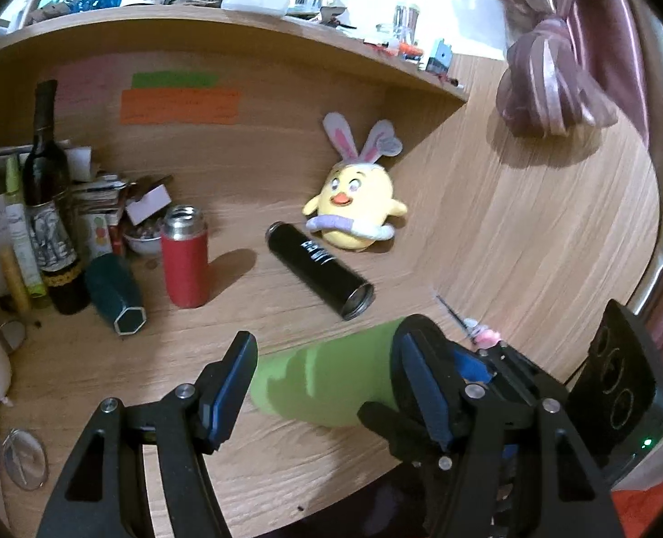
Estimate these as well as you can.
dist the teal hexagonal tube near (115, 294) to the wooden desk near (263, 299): 8in
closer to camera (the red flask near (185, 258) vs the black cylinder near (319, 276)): the red flask
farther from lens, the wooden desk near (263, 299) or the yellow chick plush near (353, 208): the yellow chick plush
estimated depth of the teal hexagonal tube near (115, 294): 10in
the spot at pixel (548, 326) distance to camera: 13in
